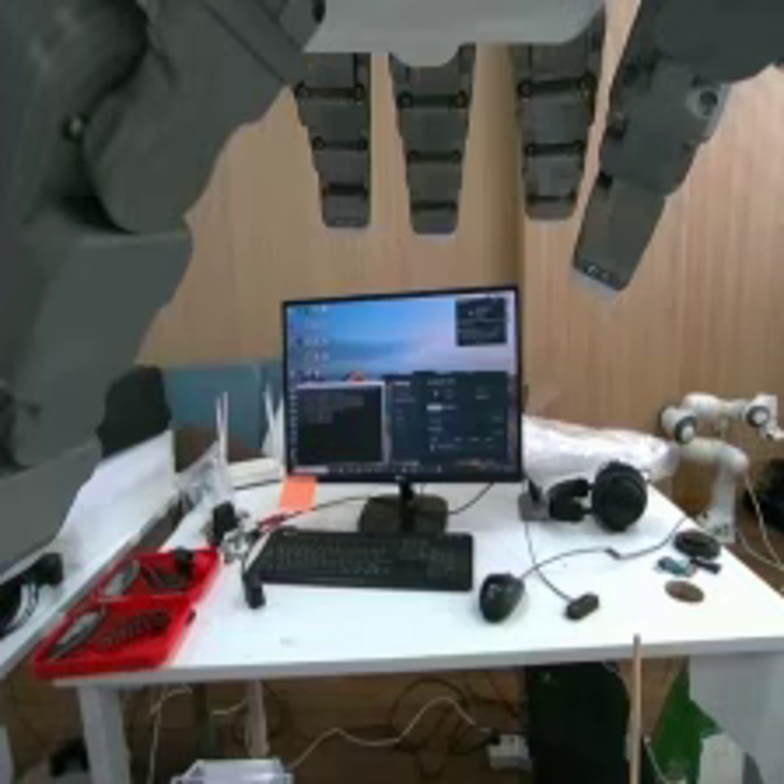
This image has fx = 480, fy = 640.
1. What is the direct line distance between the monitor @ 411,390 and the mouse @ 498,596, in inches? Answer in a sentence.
The estimated distance from the mouse @ 498,596 to the monitor @ 411,390 is 16.1 inches.
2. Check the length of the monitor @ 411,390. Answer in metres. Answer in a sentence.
The real-world length of the monitor @ 411,390 comes to approximately 0.534 metres.
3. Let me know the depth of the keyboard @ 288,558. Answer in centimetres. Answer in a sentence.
In camera coordinates, the keyboard @ 288,558 has a depth of 97.9 centimetres.
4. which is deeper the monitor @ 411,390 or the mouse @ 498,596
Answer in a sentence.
In this photo, of the monitor @ 411,390 and the mouse @ 498,596, the more distant one is the monitor.
